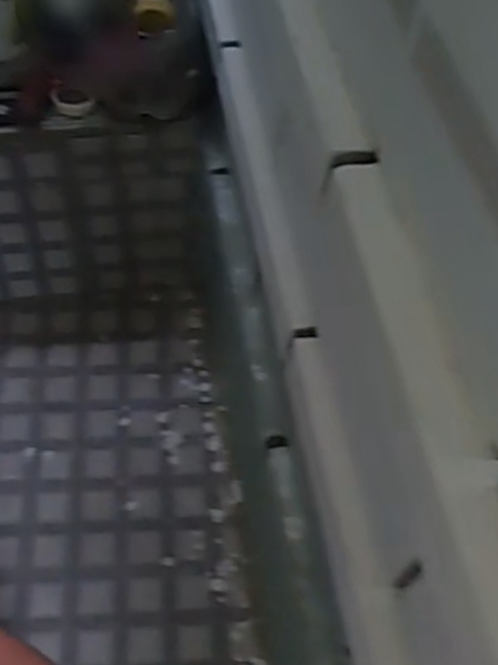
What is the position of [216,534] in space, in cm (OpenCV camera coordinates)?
(-7.0, 42.9, 157.8)

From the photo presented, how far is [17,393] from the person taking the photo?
66.69 inches

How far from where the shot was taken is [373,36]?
29.70 inches

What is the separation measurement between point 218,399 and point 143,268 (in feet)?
1.280

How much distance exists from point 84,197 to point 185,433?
566mm

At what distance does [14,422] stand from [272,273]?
2.880 ft

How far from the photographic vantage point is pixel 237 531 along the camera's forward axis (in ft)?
5.203

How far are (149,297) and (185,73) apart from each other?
0.660m

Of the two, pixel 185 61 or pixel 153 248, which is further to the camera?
pixel 153 248

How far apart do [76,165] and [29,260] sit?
32.0 cm

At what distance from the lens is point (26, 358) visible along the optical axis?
173.8cm

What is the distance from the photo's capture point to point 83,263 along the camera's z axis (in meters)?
1.749

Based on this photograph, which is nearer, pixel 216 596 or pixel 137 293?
pixel 216 596

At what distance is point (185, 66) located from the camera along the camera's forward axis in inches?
55.45

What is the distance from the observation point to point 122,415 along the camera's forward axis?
1697 mm

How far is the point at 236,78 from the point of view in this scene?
49.67 inches

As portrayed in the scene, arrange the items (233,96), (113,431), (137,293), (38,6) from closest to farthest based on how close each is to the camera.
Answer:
(233,96) < (38,6) < (113,431) < (137,293)

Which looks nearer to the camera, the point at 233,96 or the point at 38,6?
the point at 233,96

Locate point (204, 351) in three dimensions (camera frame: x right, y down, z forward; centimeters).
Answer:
(-10.7, 4.5, 179.7)

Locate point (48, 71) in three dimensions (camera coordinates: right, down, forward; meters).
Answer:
(-0.395, -0.513, 1.477)

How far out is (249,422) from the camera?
5.644 ft

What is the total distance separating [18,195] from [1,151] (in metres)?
0.106

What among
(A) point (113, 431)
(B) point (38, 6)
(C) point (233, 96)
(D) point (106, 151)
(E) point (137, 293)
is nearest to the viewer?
(C) point (233, 96)
